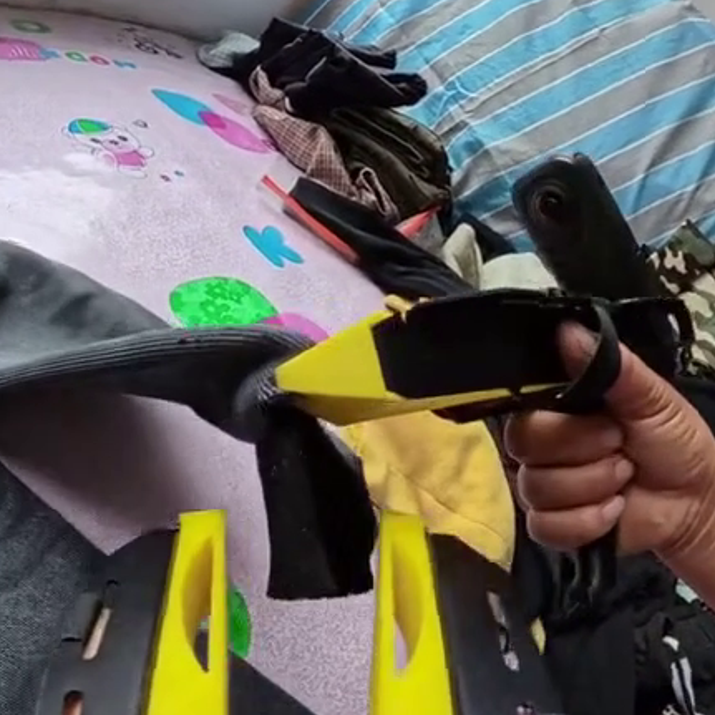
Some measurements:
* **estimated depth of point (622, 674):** 19 inches.
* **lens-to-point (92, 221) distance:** 18 inches.
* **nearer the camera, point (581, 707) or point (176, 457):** Point (176, 457).
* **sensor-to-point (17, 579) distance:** 7 inches.
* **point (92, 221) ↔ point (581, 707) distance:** 33 inches.
